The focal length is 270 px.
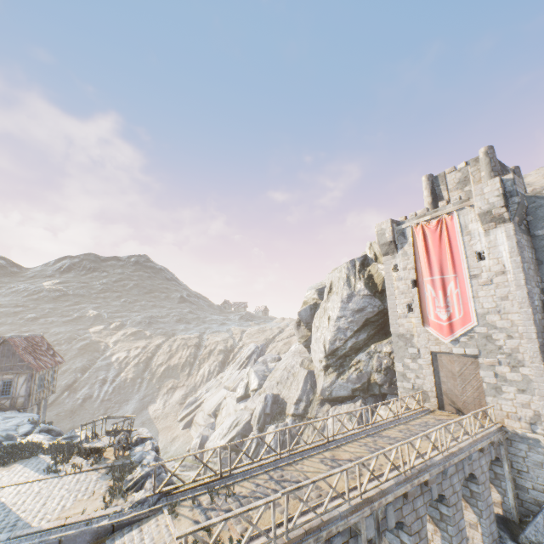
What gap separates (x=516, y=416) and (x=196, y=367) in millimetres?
50926

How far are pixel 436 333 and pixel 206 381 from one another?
43.2 metres

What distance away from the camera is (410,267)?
21.5 metres

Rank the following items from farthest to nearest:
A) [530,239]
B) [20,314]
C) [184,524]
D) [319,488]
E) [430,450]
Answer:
[20,314]
[530,239]
[430,450]
[319,488]
[184,524]

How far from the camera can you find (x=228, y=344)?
64.8 metres

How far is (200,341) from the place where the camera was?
6700cm

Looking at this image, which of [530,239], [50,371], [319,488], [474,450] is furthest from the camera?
[50,371]

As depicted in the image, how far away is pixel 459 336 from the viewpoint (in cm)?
1827

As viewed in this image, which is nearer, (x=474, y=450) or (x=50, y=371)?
(x=474, y=450)

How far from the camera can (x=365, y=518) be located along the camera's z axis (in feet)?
30.9

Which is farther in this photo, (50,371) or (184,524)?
(50,371)

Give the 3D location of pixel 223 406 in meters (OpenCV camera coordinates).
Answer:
(-6.79, 19.04, 38.44)

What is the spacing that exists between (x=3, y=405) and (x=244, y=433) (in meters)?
21.9

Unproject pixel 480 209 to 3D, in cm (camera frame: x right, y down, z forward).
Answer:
(1333, -399, 1738)

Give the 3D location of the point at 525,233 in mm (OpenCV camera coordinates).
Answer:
(16193, -2468, 17359)

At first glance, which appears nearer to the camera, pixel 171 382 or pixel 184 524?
pixel 184 524

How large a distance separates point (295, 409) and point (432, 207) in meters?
24.4

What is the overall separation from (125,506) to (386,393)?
2086 cm

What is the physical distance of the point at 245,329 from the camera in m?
78.9

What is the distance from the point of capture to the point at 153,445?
47.3 feet

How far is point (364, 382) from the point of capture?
24953 mm

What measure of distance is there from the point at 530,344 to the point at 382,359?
10.9m

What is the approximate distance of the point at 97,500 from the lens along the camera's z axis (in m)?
10.2
